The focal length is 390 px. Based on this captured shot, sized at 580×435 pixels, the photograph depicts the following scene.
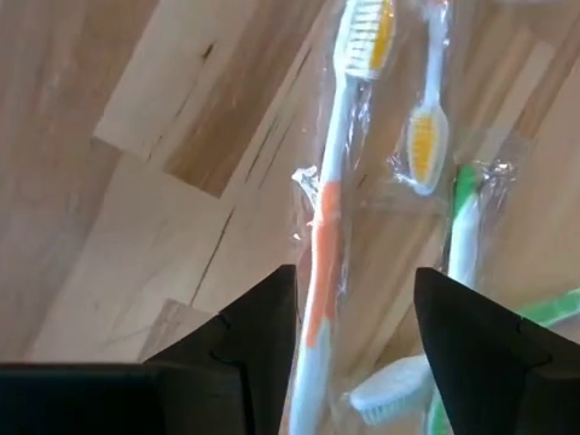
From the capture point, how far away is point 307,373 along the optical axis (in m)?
0.145

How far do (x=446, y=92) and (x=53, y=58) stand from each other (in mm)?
128

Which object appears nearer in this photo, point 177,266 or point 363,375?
point 177,266

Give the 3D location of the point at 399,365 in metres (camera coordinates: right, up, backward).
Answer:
(0.045, -0.061, -0.158)

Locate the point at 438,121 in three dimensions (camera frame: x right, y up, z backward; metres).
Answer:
(0.052, 0.034, -0.134)

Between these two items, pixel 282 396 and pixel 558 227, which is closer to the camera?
pixel 282 396

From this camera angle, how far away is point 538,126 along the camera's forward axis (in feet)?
0.493

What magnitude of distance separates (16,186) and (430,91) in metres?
0.137

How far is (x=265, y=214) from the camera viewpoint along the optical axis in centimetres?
13.8

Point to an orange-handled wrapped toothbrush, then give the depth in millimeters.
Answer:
(323, 243), 141 millimeters

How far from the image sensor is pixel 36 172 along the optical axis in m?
0.123

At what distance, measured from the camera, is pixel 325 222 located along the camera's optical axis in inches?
5.50

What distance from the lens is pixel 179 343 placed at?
0.066 metres

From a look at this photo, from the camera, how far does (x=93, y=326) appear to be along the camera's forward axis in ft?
0.440

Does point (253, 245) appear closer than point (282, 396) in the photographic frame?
No

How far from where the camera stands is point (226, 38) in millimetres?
125

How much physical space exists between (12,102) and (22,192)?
2.6 centimetres

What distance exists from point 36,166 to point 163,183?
0.119ft
